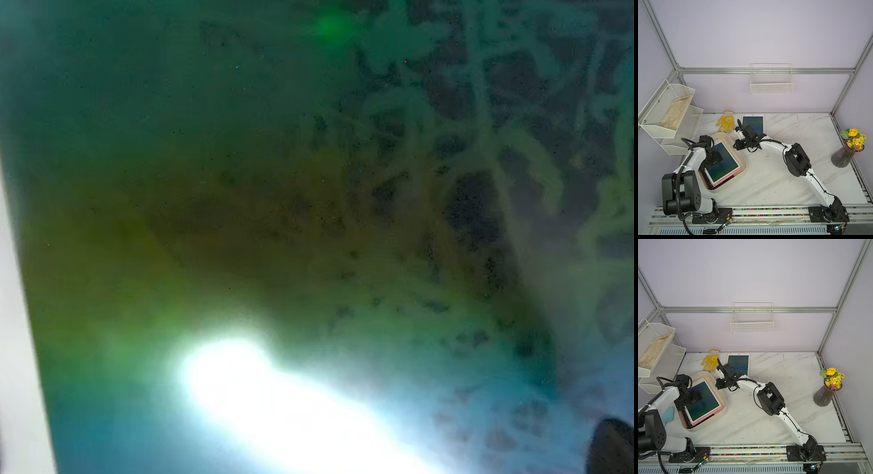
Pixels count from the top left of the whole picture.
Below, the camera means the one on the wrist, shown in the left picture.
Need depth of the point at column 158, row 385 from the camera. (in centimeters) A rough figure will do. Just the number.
12
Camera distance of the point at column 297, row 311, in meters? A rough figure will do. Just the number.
0.12
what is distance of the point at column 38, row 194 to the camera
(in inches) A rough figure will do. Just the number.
4
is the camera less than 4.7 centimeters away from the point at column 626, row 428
No
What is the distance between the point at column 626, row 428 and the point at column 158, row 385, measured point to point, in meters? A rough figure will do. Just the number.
0.08
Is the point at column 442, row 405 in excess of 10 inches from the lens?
No
